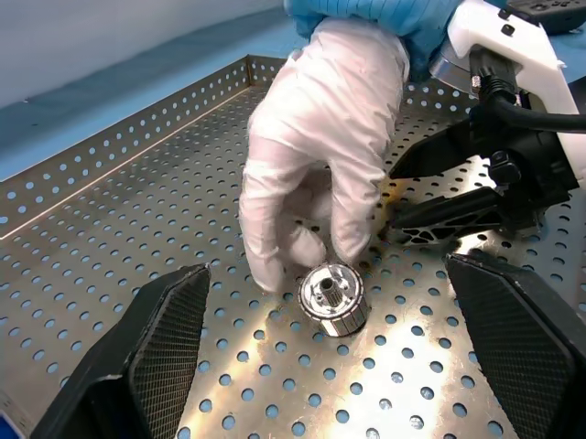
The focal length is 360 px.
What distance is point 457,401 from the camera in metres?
0.17

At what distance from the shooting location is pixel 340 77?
0.18 meters

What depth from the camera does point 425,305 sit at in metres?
0.21

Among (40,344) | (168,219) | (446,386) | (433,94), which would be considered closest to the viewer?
(446,386)

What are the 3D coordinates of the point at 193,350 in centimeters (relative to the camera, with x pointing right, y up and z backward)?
(-2.5, -3.2, -9.0)

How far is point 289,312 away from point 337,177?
0.09 m

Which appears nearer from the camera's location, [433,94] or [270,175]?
[270,175]

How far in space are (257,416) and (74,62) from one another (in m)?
0.56

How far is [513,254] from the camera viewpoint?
23.9 centimetres

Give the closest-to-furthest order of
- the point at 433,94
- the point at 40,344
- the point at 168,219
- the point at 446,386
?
the point at 446,386, the point at 40,344, the point at 168,219, the point at 433,94

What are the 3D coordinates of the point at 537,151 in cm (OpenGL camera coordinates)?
(12.2, 3.6, -17.7)

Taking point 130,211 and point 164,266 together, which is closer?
point 164,266

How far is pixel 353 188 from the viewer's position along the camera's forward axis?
0.646 ft

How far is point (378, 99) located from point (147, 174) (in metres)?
0.25

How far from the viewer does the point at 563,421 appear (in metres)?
0.06

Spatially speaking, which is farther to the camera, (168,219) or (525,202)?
(168,219)

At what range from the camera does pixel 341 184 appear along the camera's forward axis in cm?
19.8

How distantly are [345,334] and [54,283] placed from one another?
0.685 ft

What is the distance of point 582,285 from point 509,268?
0.621ft

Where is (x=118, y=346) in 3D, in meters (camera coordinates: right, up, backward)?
(-0.032, -0.022, -0.065)

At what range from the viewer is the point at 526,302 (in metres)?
0.07

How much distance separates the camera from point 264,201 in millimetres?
194

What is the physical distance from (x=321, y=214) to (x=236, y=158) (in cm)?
13.9
